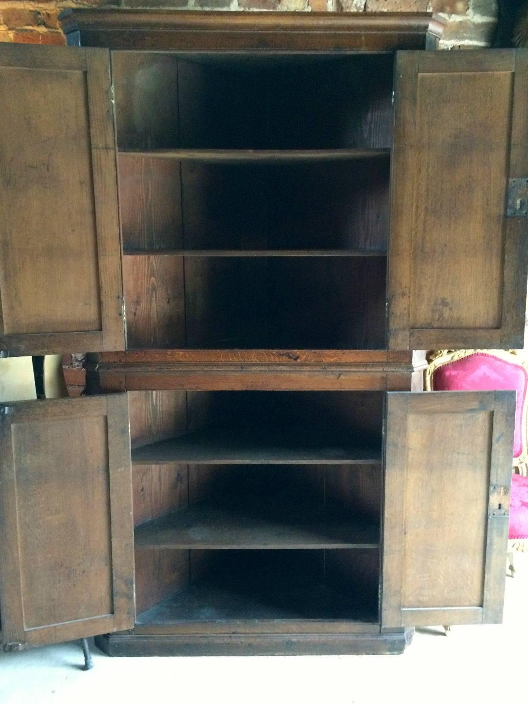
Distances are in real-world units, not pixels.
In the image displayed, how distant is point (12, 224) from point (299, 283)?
0.99 meters

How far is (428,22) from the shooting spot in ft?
5.04

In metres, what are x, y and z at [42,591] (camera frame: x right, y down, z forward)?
(-0.63, 0.69, 1.68)

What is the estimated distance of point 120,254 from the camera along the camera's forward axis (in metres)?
1.61

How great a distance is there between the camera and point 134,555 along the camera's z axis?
191 cm

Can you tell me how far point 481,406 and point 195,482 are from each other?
41.0 inches

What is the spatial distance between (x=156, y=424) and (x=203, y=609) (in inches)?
24.8

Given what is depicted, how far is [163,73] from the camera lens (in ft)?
6.01

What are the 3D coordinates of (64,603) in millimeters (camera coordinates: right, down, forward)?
(-579, 732, 1708)

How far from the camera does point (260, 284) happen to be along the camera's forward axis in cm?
221

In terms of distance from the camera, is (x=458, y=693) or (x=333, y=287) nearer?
(x=458, y=693)

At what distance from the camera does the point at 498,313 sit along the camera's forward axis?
64.2 inches

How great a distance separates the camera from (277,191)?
6.99ft

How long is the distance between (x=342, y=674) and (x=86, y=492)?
0.94 meters

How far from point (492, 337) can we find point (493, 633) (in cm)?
103

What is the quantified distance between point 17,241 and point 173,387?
22.9 inches

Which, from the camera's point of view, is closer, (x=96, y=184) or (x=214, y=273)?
(x=96, y=184)

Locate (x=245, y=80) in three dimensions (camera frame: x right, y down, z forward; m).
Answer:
(-0.06, -0.94, 2.04)

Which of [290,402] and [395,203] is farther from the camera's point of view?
[290,402]

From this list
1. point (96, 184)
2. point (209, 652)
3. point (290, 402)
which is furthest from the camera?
point (290, 402)

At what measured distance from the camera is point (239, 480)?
2.28 m

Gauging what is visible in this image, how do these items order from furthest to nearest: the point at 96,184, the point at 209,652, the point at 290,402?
the point at 290,402
the point at 209,652
the point at 96,184

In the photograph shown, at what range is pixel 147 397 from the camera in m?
1.98
